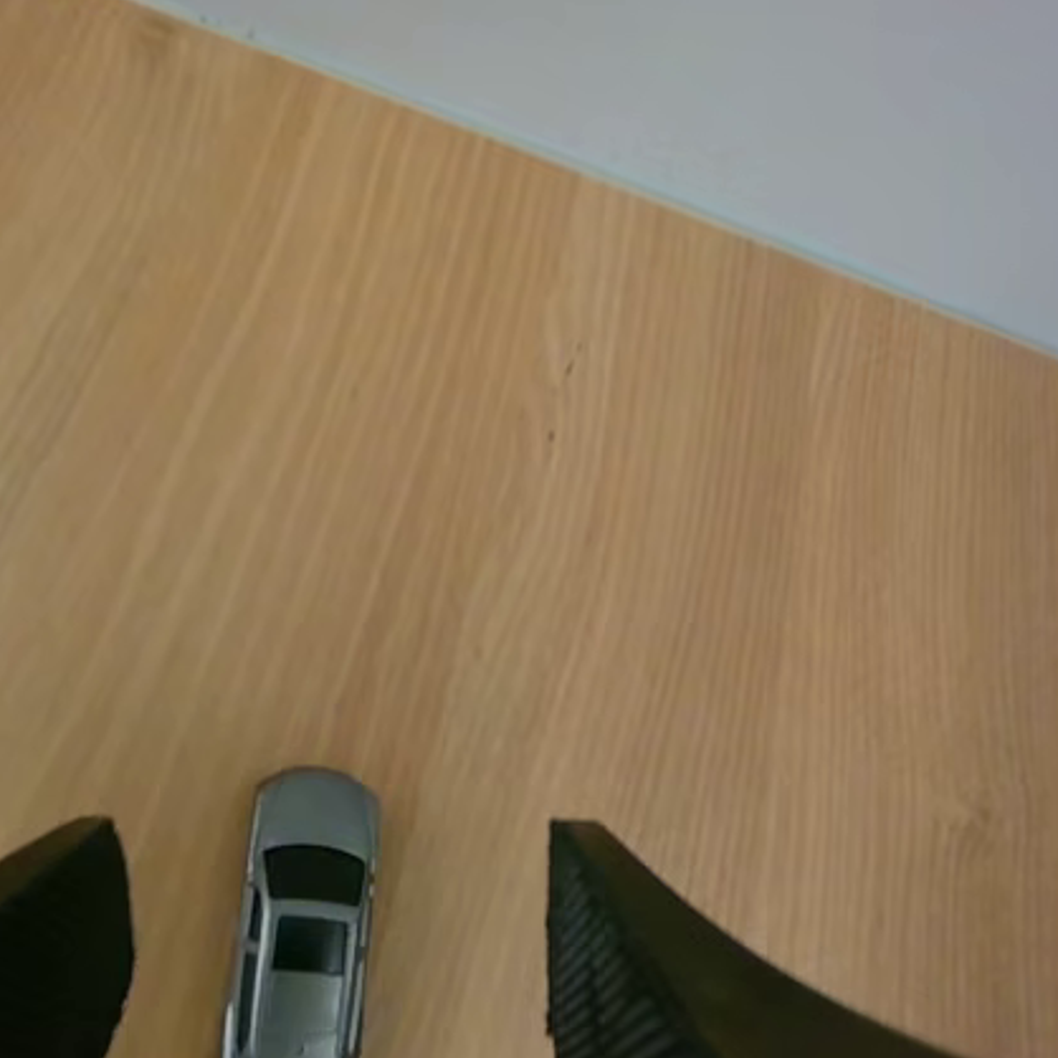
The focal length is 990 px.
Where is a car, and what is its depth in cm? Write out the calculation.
Pixel: (294, 1013)
Opposite edges: (235, 941), (366, 954)
Size in the image = sqrt((366 - 235)^2 + (954 - 941)^2) = 132 px
Real size ≈ 2.5 cm
Depth = focal length * real size / size in the image = 990 * 2.5 / 132 = 18.8 cm
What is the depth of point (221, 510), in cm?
23.4
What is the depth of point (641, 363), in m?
0.28
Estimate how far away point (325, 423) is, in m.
0.25
